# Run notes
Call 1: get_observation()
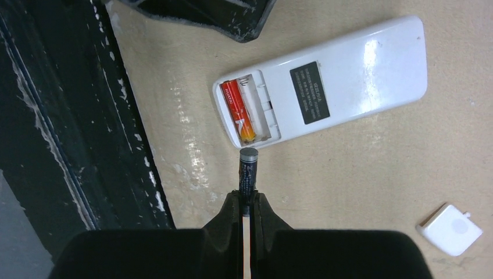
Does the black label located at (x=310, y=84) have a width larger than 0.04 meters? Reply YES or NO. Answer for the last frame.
NO
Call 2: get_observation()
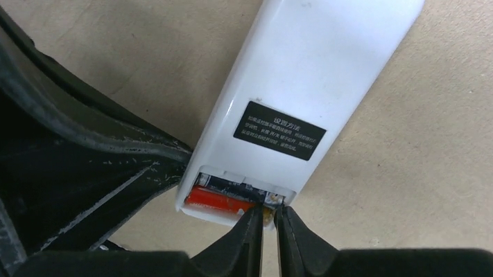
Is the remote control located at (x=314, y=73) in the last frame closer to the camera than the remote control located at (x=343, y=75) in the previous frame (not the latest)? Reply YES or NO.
YES
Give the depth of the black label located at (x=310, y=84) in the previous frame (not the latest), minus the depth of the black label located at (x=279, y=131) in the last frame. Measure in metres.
0.030 meters
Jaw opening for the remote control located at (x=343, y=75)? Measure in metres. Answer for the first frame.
0.052 meters
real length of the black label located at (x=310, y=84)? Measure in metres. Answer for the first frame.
0.036 meters
